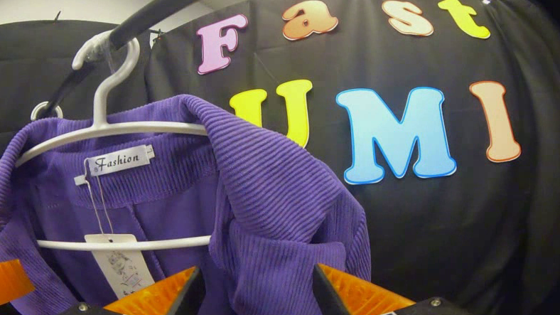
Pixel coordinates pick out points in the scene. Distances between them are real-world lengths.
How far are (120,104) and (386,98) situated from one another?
128.8 cm

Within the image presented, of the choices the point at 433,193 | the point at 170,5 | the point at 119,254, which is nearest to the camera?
the point at 170,5

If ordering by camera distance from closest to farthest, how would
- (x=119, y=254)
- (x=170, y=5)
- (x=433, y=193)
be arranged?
(x=170, y=5)
(x=119, y=254)
(x=433, y=193)

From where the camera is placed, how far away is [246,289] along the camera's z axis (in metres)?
0.136

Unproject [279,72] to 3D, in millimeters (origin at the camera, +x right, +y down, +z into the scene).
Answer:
(4, -366, 807)

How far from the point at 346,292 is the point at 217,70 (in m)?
1.051

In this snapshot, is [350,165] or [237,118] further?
[350,165]

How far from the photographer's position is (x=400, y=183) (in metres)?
0.616

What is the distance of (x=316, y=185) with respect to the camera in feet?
0.520

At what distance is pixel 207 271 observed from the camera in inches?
6.32

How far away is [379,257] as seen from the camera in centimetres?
61.9

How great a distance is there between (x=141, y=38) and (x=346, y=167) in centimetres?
143.7

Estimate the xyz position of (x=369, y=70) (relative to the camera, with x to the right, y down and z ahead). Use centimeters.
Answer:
(30.4, -32.7, 66.9)

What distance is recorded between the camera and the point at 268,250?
0.136m

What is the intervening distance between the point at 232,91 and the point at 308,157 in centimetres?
84.5

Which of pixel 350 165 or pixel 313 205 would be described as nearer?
pixel 313 205

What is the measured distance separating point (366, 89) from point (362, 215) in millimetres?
600

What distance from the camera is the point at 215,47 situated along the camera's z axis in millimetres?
945

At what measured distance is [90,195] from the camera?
0.126 m

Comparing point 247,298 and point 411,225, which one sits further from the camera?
point 411,225

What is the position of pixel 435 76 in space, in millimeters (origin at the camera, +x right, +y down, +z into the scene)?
(520, -304, 578)

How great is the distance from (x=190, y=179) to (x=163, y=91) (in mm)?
1081

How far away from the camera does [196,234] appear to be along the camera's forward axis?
0.508 feet
